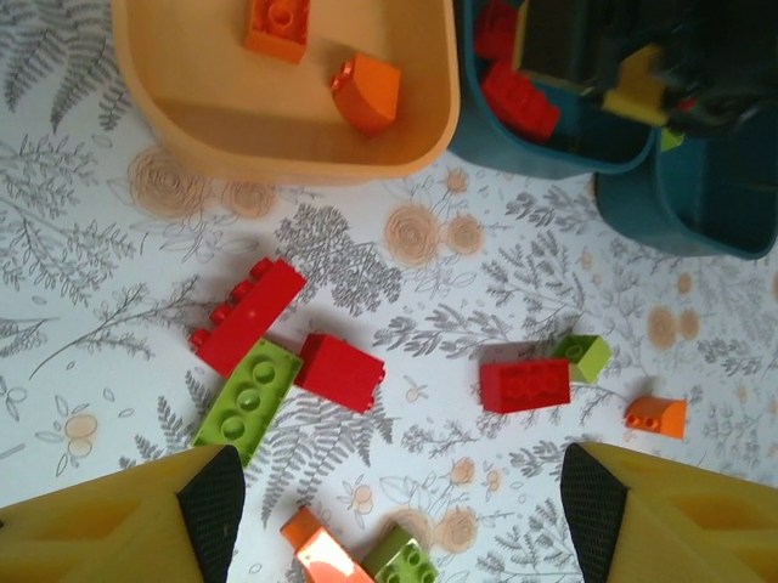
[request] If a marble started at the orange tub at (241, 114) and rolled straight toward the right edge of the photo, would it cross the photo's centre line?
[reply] Yes.
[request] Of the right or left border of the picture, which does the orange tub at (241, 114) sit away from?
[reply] Right.
